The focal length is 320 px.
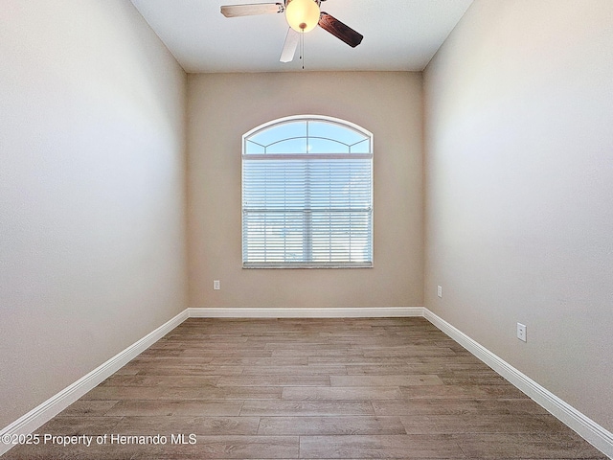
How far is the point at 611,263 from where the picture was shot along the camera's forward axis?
4.88 feet

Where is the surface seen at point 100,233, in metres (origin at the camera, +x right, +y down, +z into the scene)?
(-1.44, 0.02, 2.25)

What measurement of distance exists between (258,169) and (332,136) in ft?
3.31

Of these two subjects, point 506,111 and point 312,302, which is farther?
point 312,302

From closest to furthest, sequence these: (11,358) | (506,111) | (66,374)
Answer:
(11,358)
(66,374)
(506,111)

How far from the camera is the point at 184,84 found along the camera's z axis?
3.85m

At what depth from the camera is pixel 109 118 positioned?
94.2 inches

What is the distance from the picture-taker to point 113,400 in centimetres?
199

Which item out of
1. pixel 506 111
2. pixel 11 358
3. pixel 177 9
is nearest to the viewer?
pixel 11 358

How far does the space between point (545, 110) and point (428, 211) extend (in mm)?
1913

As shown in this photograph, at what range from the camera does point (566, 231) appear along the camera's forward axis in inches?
68.5

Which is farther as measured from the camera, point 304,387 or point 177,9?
point 177,9

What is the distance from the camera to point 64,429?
168 cm

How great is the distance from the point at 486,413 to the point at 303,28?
2.55m

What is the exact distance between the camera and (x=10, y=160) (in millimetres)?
1586

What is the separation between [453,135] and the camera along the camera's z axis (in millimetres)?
3102

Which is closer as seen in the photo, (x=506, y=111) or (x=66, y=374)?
(x=66, y=374)

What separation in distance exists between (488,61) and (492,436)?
254 centimetres

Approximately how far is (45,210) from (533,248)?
2.87 metres

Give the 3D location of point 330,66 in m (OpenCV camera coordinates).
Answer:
(0.28, -1.90, 3.76)

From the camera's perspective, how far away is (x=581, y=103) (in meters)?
1.64

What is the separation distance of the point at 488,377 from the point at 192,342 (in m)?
2.46

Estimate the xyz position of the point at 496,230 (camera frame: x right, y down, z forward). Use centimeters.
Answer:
(141, 0, 240)
